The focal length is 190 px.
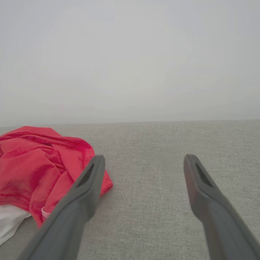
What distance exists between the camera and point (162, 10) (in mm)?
447

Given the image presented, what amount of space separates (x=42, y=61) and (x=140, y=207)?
0.511 m

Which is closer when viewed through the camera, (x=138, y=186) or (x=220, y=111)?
(x=138, y=186)

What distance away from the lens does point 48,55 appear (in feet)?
1.822

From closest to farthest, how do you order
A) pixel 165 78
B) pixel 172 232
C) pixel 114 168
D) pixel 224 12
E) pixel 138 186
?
pixel 172 232
pixel 138 186
pixel 114 168
pixel 224 12
pixel 165 78

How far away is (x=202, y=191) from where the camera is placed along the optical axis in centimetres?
7.9

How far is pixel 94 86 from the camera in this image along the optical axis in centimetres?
58.6

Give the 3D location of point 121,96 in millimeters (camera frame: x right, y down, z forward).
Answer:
(-25, -100, 591)

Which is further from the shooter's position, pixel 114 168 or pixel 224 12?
pixel 224 12

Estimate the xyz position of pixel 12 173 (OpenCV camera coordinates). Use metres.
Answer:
(-0.129, 0.048, 0.222)

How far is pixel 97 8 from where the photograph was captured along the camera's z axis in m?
0.467

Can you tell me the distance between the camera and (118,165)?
31.4cm

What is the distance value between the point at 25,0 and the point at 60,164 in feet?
1.527

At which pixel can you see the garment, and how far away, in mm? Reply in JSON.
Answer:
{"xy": [17, 163], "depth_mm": 229}

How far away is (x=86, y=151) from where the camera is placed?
0.282 m

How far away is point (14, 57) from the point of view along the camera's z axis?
579 millimetres

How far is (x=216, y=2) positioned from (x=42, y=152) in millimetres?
470
